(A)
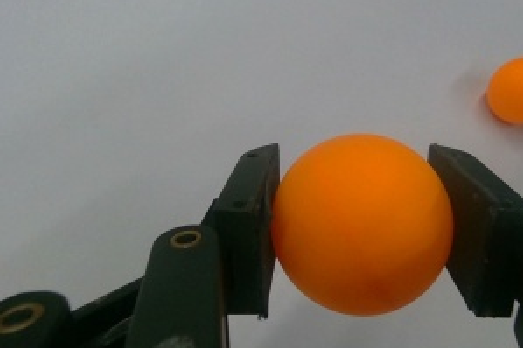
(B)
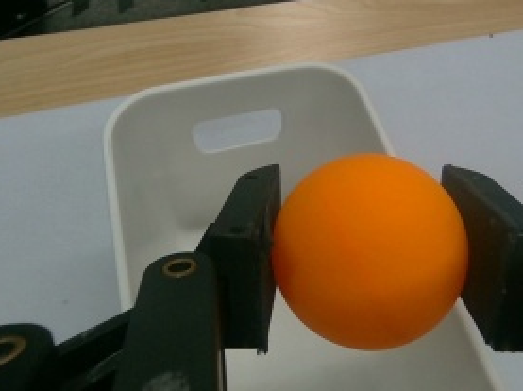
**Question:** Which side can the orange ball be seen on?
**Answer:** Right

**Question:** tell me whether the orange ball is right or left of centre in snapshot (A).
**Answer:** Right

